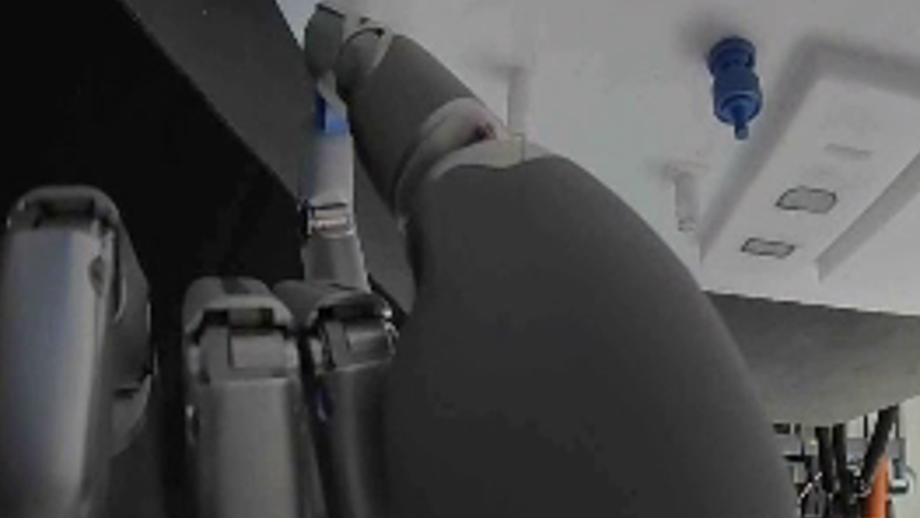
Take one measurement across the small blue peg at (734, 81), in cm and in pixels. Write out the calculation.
True size ≈ 2.3 cm
Edges: (729, 36), (742, 136)
Size in pixels = √((742 − 729)² + (136 − 36)²) = 101 px
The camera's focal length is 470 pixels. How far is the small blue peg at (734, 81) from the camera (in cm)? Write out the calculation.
Distance from the camera = focal length × true size ÷ size in pixels = 470 × 2.3 ÷ 101 = 10.7 cm
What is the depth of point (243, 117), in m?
0.21
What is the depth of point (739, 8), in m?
0.10
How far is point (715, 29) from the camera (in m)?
0.11
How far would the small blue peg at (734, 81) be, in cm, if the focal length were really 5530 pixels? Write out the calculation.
Distance from the camera = focal length × true size ÷ size in pixels = 5530 × 2.3 ÷ 101 = 125.9 cm
